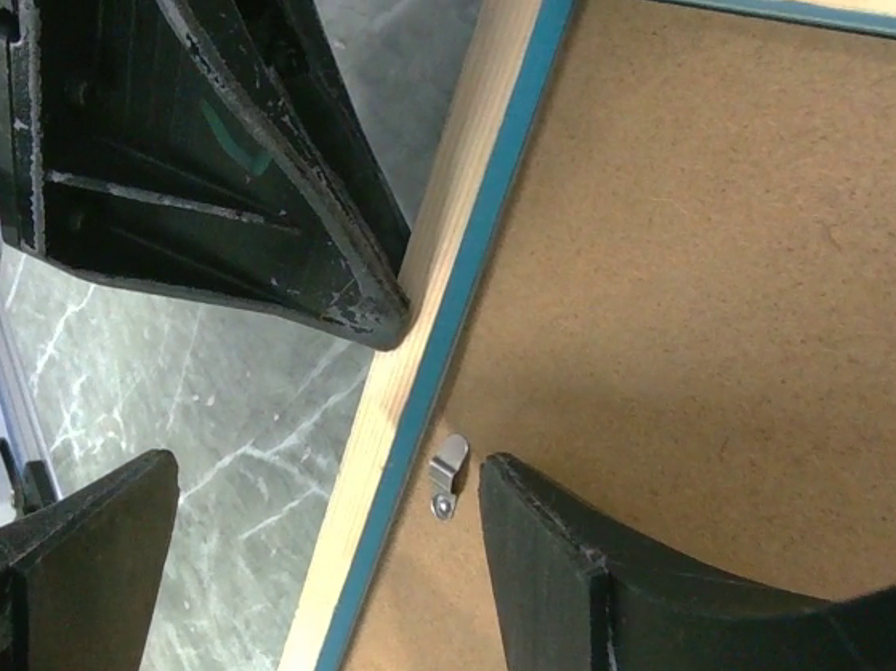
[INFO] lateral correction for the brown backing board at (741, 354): right
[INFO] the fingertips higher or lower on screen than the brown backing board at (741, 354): lower
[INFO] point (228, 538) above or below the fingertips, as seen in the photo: below
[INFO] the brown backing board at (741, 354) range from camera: 4 in
